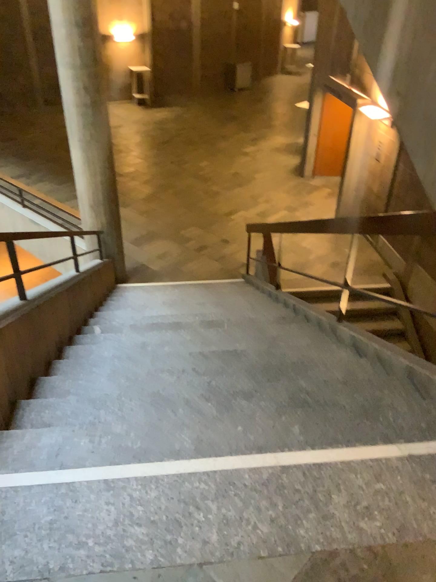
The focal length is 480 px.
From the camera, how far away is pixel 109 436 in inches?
74.6

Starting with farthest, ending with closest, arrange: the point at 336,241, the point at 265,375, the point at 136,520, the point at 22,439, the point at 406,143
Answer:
the point at 336,241 > the point at 406,143 > the point at 265,375 > the point at 22,439 > the point at 136,520

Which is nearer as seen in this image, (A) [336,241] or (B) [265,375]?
(B) [265,375]

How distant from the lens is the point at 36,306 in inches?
107

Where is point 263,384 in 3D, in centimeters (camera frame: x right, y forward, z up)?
(24, 249, -51)

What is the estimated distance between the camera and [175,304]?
4.53 meters

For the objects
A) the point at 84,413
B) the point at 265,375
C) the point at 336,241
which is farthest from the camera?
the point at 336,241

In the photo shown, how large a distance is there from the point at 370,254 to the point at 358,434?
160 centimetres

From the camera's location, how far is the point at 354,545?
54.5 inches

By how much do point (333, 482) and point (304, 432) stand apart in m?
0.36

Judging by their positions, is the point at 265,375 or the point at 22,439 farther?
the point at 265,375

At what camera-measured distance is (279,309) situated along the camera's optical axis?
4371 mm

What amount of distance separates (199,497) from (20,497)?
0.56 metres

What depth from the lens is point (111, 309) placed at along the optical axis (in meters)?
4.44

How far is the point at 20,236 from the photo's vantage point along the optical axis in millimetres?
2695

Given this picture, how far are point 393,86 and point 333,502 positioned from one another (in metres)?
2.37

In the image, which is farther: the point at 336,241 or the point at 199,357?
the point at 336,241

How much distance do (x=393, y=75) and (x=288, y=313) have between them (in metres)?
2.08

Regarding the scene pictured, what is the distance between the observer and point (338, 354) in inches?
116

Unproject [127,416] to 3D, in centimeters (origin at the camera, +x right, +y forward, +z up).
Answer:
(-39, 209, -57)

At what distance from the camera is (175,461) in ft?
5.41

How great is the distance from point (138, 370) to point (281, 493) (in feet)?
4.73

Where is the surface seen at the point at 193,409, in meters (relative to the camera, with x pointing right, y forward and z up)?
(-0.11, 2.18, -0.56)
